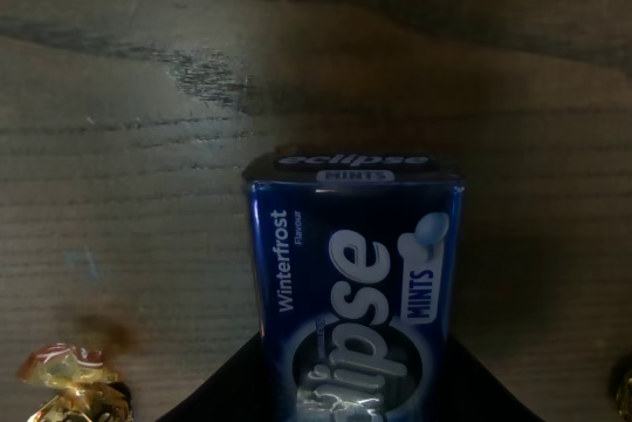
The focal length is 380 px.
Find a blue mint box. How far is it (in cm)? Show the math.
Location: (356, 270)
Edges: (256, 287), (451, 287)
Apparent size = 451 - 256 = 195 px
Actual size ~ 3.5 cm
Depth = focal length * actual size / apparent size = 380 * 3.5 / 195 = 6.8 cm
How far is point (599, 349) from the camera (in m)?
0.109
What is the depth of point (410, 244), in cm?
6.5
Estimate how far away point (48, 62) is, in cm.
8.0
